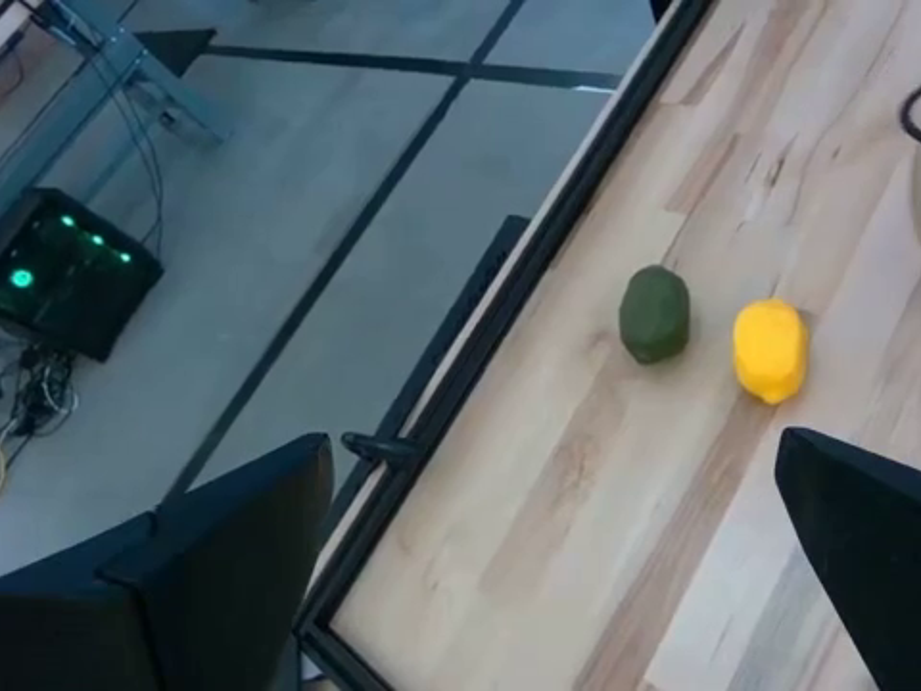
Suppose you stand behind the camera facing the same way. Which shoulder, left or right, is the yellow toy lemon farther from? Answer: Left.
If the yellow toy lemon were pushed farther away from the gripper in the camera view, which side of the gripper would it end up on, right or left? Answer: Right.
